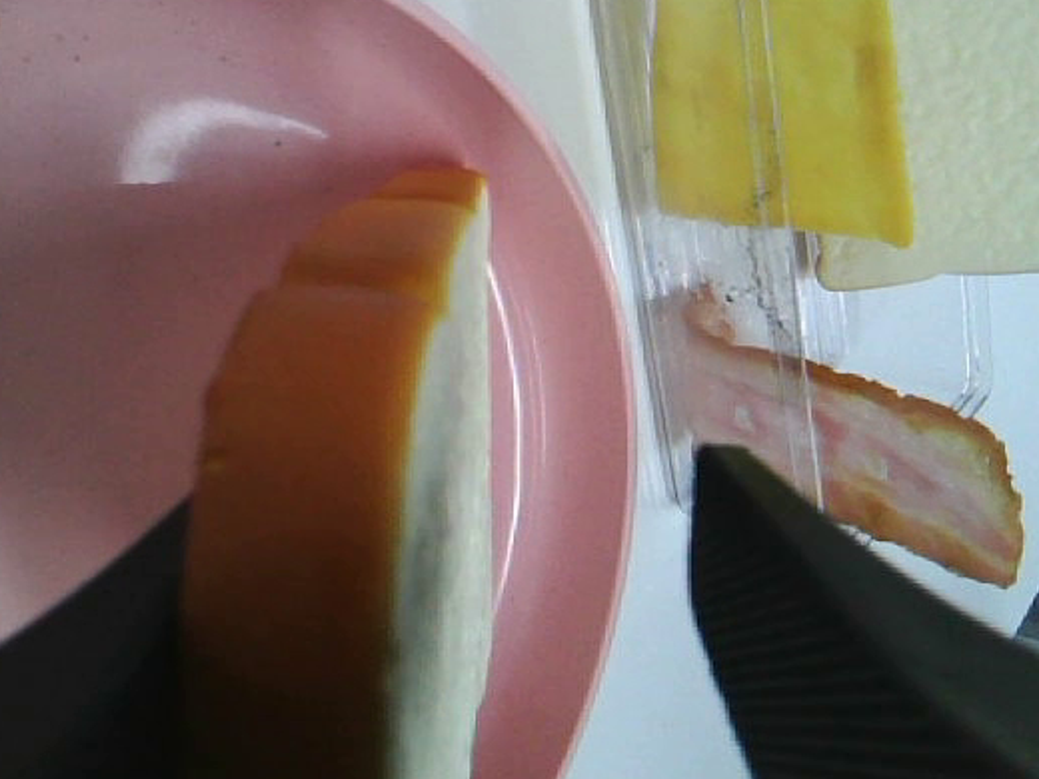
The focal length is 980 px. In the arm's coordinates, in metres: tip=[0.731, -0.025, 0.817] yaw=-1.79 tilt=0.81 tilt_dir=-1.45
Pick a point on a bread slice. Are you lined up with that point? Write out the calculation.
Bread slice: at (1008, 34)
Where the gripper would land if lowered straight down: (152, 397)
Gap right in the image ≈ 0.244 m
Gap up in the image ≈ 0.080 m
Image right, in the arm's axes = (cos(yaw), sin(yaw)) = (cos(-1.79), sin(-1.79)) = (-0.217, -0.976)
Image up, in the arm's axes = (-sin(yaw), cos(yaw)) = (0.976, -0.217)
Move = gap right * image right + gap up * image up = 0.244 * (-0.217, -0.976) + 0.080 * (0.976, -0.217) = (0.025, -0.256) m
New position = tip + move = (0.731, -0.025) + (0.025, -0.256) = (0.756, -0.281) m
Length of the move = sqrt(0.025^2 + (-0.256)^2) = 0.257 m
Lined up (within 0.02 m)? 0.257 >= 0.02, so no
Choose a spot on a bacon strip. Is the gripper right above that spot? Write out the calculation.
Bacon strip: at (914, 470)
Where the gripper would land if lowered straight down: (152, 397)
Gap right in the image ≈ 0.153 m
Gap up in the image ≈ -0.030 m
Image right, in the arm's axes = (cos(yaw), sin(yaw)) = (cos(-1.79), sin(-1.79)) = (-0.217, -0.976)
Image up, in the arm's axes = (-sin(yaw), cos(yaw)) = (0.976, -0.217)
Move = gap right * image right + gap up * image up = 0.153 * (-0.217, -0.976) + (-0.030) * (0.976, -0.217) = (-0.062, -0.143) m
New position = tip + move = (0.731, -0.025) + (-0.062, -0.143) = (0.669, -0.168) m
Length of the move = sqrt((-0.062)^2 + (-0.143)^2) = 0.156 m
Lined up (within 0.02 m)? 0.156 >= 0.02, so no
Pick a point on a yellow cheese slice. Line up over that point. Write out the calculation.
Yellow cheese slice: at (844, 164)
Where the gripper would land if lowered straight down: (152, 397)
Gap right in the image ≈ 0.133 m
Gap up in the image ≈ 0.042 m
Image right, in the arm's axes = (cos(yaw), sin(yaw)) = (cos(-1.79), sin(-1.79)) = (-0.217, -0.976)
Image up, in the arm's axes = (-sin(yaw), cos(yaw)) = (0.976, -0.217)
Move = gap right * image right + gap up * image up = 0.133 * (-0.217, -0.976) + 0.042 * (0.976, -0.217) = (0.012, -0.139) m
New position = tip + move = (0.731, -0.025) + (0.012, -0.139) = (0.743, -0.164) m
Length of the move = sqrt(0.012^2 + (-0.139)^2) = 0.140 m
Lined up before moving (within 0.02 m)? 0.140 >= 0.02, so no
